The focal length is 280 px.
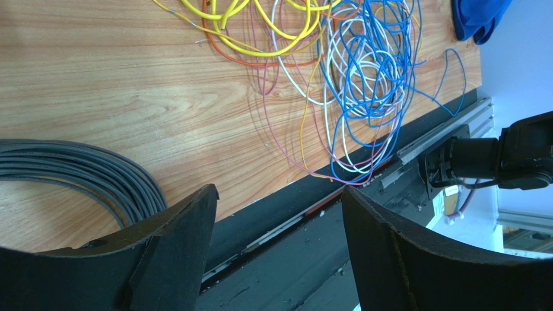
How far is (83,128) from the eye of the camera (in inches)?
5.58

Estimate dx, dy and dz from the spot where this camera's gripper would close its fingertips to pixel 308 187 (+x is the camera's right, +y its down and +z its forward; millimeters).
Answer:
(26, 8, 105)

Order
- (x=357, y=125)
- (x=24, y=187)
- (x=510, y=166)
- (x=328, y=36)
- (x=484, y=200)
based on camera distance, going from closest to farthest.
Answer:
(x=24, y=187) → (x=328, y=36) → (x=357, y=125) → (x=510, y=166) → (x=484, y=200)

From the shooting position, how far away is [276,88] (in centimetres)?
22.3

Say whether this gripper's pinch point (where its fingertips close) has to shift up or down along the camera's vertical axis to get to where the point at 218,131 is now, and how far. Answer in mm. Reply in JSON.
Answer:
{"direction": "up", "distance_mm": 37}

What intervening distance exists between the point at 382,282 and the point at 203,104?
0.146 m

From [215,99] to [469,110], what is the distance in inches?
21.98

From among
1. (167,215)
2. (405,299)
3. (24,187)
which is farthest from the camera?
(24,187)

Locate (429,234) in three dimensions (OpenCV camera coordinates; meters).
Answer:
(0.046, 0.023, 0.086)

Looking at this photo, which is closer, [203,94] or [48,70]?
[48,70]

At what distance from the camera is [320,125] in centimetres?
25.8

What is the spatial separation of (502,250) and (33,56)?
3.187 feet

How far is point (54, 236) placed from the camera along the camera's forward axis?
0.134 meters

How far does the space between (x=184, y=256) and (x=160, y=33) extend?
13.2 centimetres

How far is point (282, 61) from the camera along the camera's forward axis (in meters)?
0.225

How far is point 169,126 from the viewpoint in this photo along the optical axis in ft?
0.556

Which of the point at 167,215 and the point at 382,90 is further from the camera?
the point at 382,90

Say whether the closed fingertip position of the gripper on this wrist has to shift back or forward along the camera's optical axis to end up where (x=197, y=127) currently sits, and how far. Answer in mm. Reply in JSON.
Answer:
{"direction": "forward", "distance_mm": 32}

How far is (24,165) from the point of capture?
4.70 inches

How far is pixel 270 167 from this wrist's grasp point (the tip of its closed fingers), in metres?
0.074

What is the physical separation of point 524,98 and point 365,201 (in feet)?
2.306

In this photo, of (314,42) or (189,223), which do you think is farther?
(314,42)

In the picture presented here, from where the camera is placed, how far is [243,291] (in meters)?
0.206

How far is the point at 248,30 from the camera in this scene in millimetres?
204

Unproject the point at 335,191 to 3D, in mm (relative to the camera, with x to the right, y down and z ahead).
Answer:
(55, 34, 280)

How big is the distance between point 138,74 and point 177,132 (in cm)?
3.9

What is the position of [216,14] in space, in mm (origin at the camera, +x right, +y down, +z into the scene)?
(-41, -91, 176)
